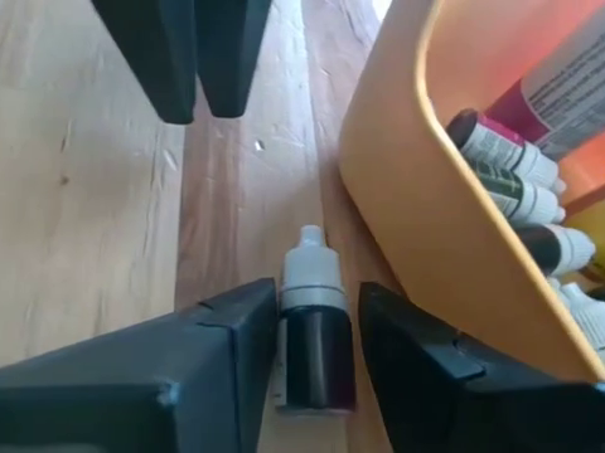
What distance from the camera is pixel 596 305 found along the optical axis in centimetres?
11.5

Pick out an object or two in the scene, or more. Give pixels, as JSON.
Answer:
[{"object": "tray wall", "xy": [414, 189]}]

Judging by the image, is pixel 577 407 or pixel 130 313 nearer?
pixel 577 407

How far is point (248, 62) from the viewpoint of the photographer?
10.9cm

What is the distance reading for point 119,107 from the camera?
10.9 cm

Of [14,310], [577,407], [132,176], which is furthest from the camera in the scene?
[132,176]

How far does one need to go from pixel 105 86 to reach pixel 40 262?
0.052m

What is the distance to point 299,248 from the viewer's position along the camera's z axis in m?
0.103

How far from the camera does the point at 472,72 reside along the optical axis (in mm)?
151

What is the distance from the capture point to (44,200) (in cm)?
9.3

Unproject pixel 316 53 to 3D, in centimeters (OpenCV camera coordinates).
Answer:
(0.5, -6.2, 14.6)

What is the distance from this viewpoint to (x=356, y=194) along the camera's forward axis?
117mm

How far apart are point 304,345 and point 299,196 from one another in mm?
47

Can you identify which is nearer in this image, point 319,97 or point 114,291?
point 114,291

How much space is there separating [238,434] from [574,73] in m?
0.130

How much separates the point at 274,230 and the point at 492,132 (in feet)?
0.229

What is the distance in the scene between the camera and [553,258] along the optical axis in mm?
113

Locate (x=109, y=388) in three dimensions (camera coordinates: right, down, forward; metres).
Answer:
(-0.017, 0.014, 0.035)
